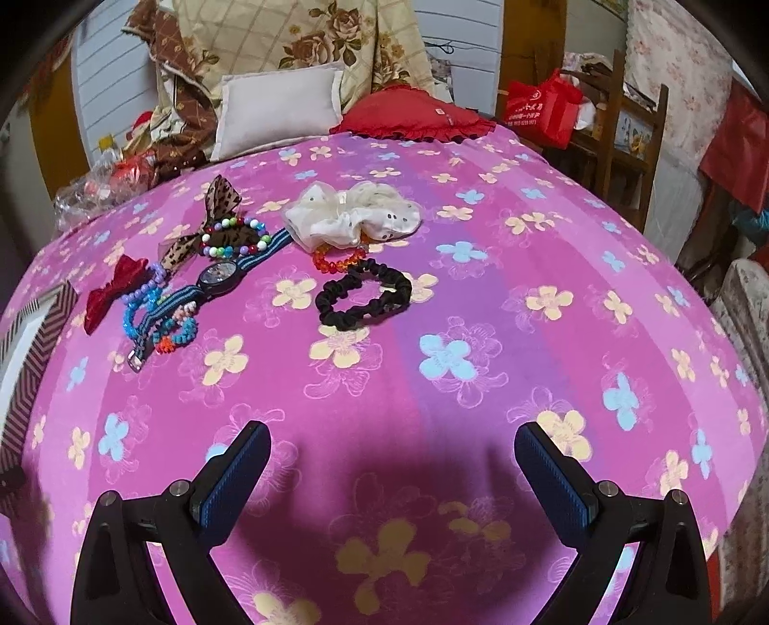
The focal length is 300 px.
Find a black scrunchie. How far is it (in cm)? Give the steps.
Pixel: (335, 289)
Edge pixels: (317, 308), (404, 276)
Span in the image = sqrt((404 - 317)**2 + (308 - 276)**2) = 93 px
True span ~ 6.8 cm
Distance from the camera = focal length * true span / span in the image = 300 * 6.8 / 93 = 21.9 cm
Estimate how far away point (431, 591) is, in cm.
10.2
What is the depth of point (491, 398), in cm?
16.9
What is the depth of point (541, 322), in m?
0.208
